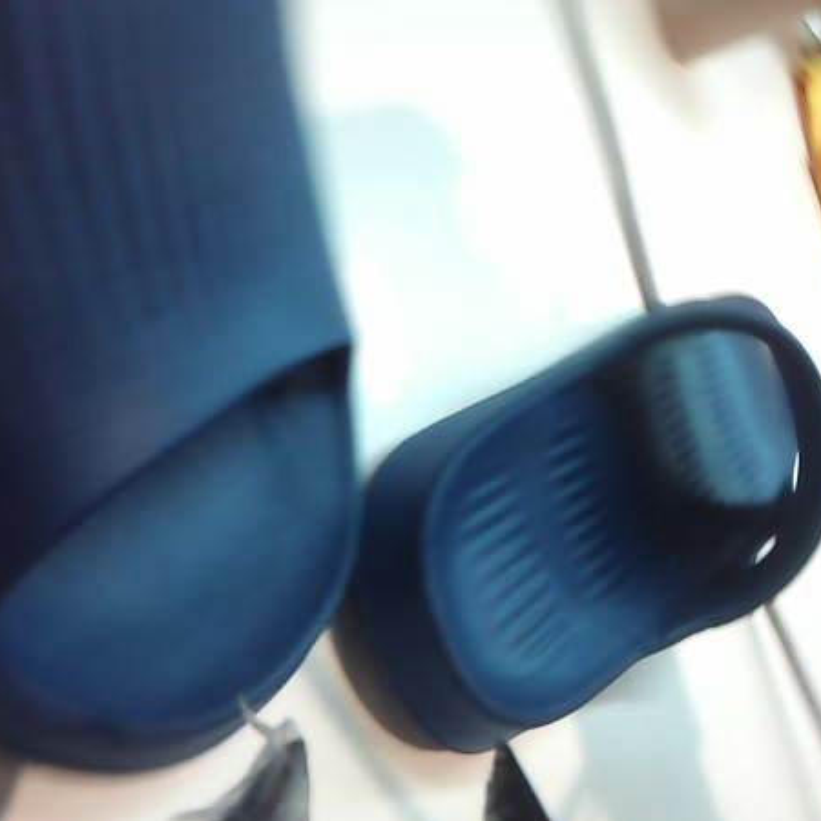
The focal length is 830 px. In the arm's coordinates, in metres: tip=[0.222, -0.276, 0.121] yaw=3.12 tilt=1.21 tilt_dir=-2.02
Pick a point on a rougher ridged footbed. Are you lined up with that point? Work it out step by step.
Rougher ridged footbed: at (546, 548)
Spot straight below the gripper: (36, 813)
Offset right in the picture ≈ 0.121 m
Offset up in the picture ≈ 0.083 m
Picture right, in the arm's axes = (cos(yaw), sin(yaw)) = (cos(3.12), sin(3.12)) = (-1.000, 0.022)
Picture up, in the arm's axes = (-sin(yaw), cos(yaw)) = (-0.022, -1.000)
Move = offset right × picture right + offset up × picture up = 0.121 × (-1.000, 0.022) + 0.083 × (-0.022, -1.000) = (-0.123, -0.080) m
Goal = tip + move = (0.222, -0.276) + (-0.123, -0.080) = (0.099, -0.356) m
Length of the move = √((-0.123)² + (-0.080)²) = 0.147 m
Lined up (within 0.02 m)? 0.147 ≥ 0.02, so no
